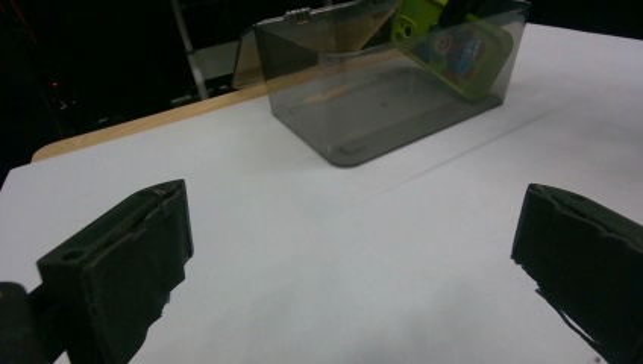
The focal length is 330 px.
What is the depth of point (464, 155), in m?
0.293
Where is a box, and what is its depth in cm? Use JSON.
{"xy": [384, 69], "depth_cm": 25.2}
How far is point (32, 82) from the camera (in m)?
1.041
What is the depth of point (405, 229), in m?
0.229
